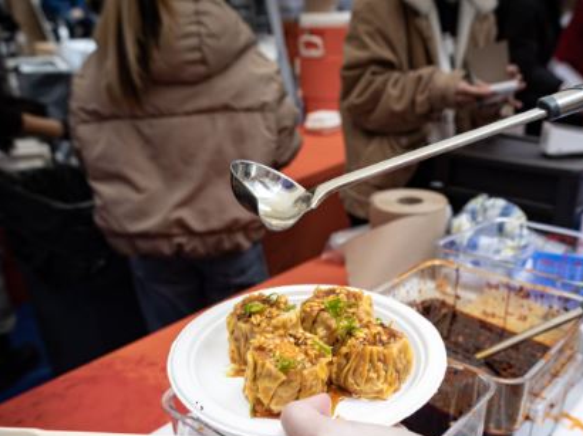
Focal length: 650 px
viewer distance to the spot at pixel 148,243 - 33 inches
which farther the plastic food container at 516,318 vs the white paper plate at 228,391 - The plastic food container
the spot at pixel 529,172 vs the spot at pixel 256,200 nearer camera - The spot at pixel 256,200
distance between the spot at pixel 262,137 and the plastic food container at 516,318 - 16 inches
